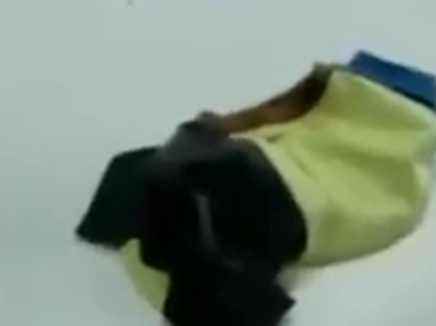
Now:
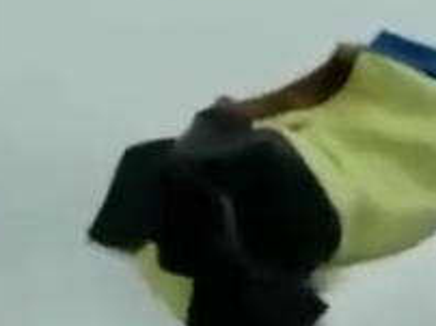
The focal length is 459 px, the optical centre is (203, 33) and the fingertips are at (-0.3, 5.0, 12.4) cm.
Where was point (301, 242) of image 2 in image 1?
[270, 244]
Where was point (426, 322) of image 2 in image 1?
[390, 321]
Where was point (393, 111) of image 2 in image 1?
[363, 125]
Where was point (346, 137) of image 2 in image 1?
[318, 149]
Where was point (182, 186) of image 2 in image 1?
[165, 190]
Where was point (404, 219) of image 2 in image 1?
[369, 224]
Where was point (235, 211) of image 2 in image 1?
[210, 215]
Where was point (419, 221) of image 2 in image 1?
[384, 227]
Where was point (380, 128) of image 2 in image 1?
[351, 141]
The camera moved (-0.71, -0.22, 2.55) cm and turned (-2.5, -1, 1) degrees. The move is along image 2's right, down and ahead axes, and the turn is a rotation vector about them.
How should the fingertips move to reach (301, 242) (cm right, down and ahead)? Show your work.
In image 1: (270, 244)
Lens distortion: too large to triangulate
Estimated depth ≈ 22.1 cm
Right of the camera ≈ 5.2 cm
Down from the camera ≈ 11.1 cm
Offset = (right, down, depth) − fingertips = (5.2, 11.1, 22.1) − (-0.3, 5.0, 12.4) = (5.5, 6.1, 9.7) cm
Between the fingers? no
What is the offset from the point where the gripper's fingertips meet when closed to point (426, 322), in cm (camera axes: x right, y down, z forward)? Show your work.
In image 1: (390, 321)
Lens distortion: too large to triangulate
Estimated depth ≈ 21.2 cm
Right of the camera ≈ 13.4 cm
Down from the camera ≈ 17.4 cm
Offset = (right, down, depth) − fingertips = (13.4, 17.4, 21.2) − (-0.3, 5.0, 12.4) = (13.7, 12.4, 8.8) cm
Between the fingers? no
